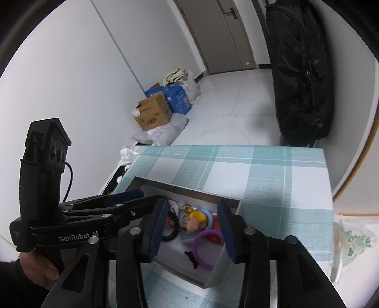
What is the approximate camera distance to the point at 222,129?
1031 millimetres

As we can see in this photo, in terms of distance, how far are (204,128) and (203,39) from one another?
1.747 m

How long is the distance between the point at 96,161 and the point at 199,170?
97.1 cm

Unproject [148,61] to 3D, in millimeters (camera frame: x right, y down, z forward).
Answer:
(-460, -1065, 1183)

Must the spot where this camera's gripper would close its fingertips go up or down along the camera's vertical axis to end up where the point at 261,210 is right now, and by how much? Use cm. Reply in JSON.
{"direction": "down", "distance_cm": 2.7}

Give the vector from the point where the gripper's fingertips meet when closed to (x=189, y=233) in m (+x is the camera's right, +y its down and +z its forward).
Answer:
(-0.006, 0.055, 0.051)

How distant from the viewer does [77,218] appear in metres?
0.082

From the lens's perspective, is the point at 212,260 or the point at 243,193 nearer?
the point at 212,260

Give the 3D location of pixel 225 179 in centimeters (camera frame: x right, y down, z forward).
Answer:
(5.4, 2.5, 23.9)

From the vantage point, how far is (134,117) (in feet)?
3.563

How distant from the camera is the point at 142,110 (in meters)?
1.037

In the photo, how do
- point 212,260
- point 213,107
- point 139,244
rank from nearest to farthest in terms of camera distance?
1. point 139,244
2. point 212,260
3. point 213,107

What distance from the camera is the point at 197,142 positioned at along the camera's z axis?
1.038 meters

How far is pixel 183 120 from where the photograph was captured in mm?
1189

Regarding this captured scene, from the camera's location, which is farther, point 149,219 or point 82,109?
point 82,109

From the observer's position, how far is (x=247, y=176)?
22.6cm

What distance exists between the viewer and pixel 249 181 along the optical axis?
21.8cm

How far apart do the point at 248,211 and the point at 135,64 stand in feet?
4.841

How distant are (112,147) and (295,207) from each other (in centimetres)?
117.8

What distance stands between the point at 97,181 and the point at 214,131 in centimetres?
96.0

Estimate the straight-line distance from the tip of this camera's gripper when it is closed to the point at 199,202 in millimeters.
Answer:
66

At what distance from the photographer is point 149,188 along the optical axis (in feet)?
0.810

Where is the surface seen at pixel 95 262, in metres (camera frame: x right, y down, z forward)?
(-0.046, 0.046, 0.045)

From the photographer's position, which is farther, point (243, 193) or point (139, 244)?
point (243, 193)

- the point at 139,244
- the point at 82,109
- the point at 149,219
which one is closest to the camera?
the point at 139,244

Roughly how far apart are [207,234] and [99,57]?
52.34 inches

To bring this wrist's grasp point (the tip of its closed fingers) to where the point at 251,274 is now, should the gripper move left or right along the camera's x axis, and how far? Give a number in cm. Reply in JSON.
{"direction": "right", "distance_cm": 2.3}
